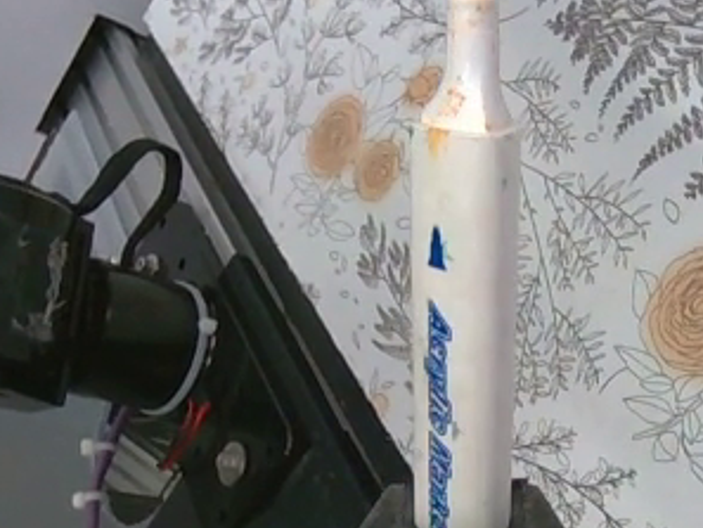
Say the depth of pixel x=256, y=22.
A: 52.2 cm
B: 105.5 cm
A
How far away does pixel x=320, y=486 sit from the point where this was shot?
A: 21.1 cm
B: 37.2 cm
B
What's the depth to pixel x=240, y=223?
A: 97.7 cm
B: 47.6 cm
B
How far is pixel x=394, y=207 from where the picture was taken?
A: 38.6 cm
B: 72.0 cm
A
Which of these two is further from the camera: pixel x=476, y=211, pixel x=585, y=422?
A: pixel x=585, y=422
B: pixel x=476, y=211
A
distance pixel x=50, y=299 and pixel x=256, y=22
A: 21.0 cm
B: 11.3 cm
C: 39.2 cm
A
What's the depth of pixel x=50, y=299 in this frame?
A: 158.1 cm
B: 77.7 cm
C: 38.2 cm
C
